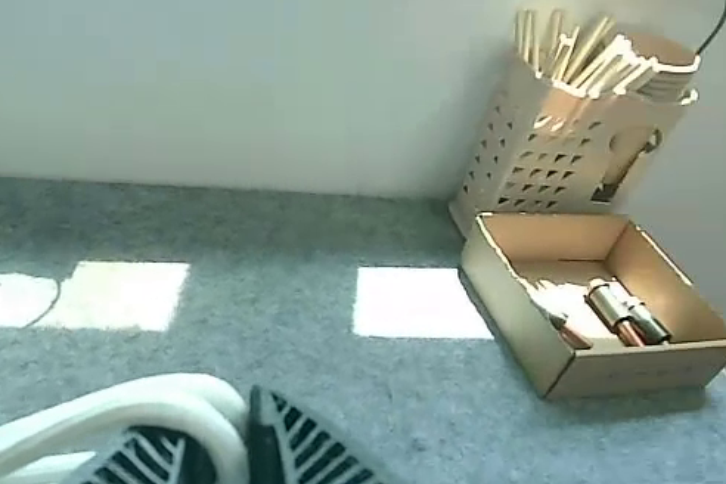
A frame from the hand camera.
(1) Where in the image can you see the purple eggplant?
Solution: I don't see a purple eggplant.
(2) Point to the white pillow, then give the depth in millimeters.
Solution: I can't find the white pillow in this picture.
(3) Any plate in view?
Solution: nope
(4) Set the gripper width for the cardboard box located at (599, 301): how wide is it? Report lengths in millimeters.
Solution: 175 mm
